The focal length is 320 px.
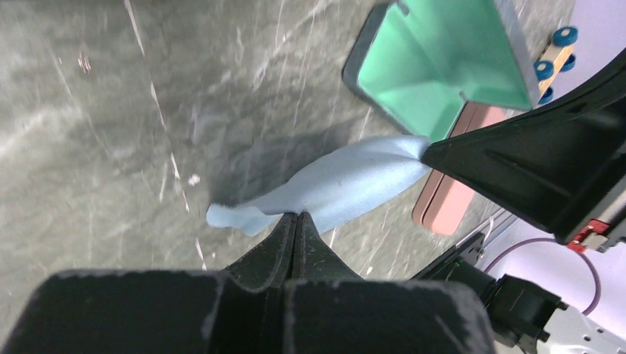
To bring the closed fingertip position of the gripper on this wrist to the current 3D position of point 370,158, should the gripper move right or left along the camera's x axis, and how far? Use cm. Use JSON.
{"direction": "right", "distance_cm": 3.9}

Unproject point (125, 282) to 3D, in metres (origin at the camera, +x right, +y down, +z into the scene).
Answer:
(-0.020, 0.011, 0.033)

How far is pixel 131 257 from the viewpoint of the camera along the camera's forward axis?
0.628 feet

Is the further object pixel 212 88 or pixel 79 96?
pixel 212 88

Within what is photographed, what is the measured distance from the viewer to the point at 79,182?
0.527 feet

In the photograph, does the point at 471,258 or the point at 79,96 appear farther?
the point at 471,258

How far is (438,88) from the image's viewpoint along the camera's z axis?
0.321 metres

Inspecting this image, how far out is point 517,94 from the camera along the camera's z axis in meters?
0.278

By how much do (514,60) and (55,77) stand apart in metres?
0.277

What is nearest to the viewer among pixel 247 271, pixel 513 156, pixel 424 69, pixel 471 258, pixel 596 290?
pixel 247 271

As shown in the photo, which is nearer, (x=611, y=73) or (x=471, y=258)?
(x=611, y=73)

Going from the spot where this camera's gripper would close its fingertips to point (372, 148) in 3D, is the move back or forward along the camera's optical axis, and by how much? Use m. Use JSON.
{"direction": "forward", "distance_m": 0.041}

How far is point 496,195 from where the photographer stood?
0.613 feet

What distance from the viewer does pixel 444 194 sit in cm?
36.2

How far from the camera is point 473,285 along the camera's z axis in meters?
0.459

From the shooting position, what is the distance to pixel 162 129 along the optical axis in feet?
0.576

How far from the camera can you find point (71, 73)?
0.143 m

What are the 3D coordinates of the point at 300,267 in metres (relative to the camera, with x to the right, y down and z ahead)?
(-0.003, 0.023, 0.082)

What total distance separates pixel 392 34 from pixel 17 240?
273 mm

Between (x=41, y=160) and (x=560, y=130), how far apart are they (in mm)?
257

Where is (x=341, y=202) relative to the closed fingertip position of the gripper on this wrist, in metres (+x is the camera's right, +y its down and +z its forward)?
(0.021, -0.005, 0.014)

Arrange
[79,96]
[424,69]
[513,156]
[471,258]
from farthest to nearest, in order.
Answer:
[471,258], [424,69], [513,156], [79,96]

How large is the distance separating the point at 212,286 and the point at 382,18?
9.40 inches

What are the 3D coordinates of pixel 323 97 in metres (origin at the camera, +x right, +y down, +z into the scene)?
(0.009, -0.061, 0.238)

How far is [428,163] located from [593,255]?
2.035ft

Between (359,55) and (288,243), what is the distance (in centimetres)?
17.3

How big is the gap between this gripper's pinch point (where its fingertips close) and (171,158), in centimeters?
8.9
